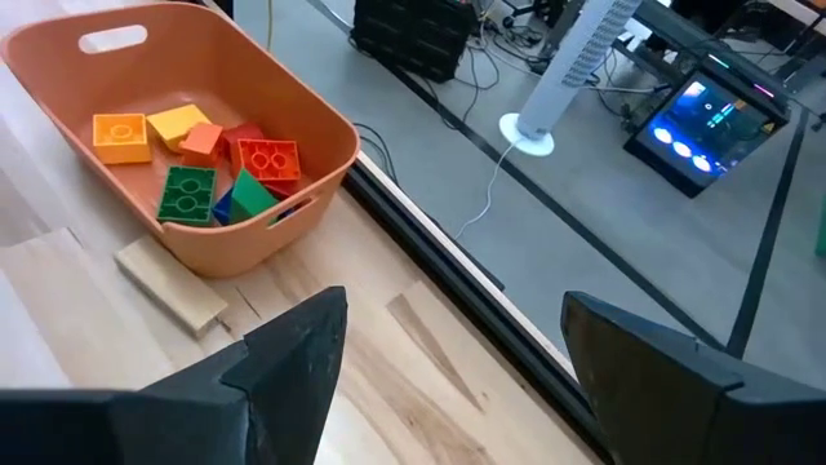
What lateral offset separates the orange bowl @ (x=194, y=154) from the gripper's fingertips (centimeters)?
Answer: left 17
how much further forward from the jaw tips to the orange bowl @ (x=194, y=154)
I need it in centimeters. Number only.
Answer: 21
